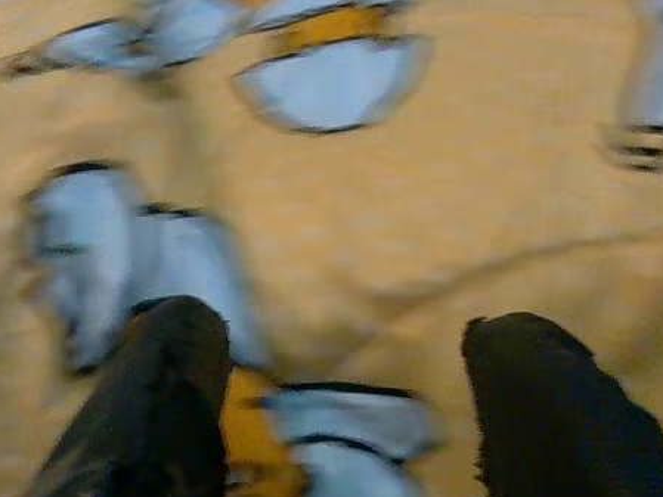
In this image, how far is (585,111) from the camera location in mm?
358

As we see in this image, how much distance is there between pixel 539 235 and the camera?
1.006 ft

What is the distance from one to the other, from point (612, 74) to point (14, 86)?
353 mm

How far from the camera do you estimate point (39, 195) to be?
0.323m

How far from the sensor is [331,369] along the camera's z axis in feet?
1.005

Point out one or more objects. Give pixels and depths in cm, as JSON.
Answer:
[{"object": "cloth", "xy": [344, 223], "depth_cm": 32.8}]

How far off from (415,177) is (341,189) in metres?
0.041

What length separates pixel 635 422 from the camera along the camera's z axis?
71 mm

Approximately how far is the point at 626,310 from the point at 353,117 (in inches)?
7.65

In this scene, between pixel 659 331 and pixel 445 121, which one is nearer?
pixel 659 331

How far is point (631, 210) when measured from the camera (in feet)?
1.034

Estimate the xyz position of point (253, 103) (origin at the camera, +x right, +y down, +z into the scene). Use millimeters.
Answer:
(-54, -99, 417)

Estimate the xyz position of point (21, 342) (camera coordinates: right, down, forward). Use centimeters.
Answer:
(-16.3, 5.0, 31.0)

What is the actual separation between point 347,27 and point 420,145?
0.163 m

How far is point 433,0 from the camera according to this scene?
486mm

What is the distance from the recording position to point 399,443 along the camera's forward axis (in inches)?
11.51

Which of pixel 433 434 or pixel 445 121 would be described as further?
pixel 445 121
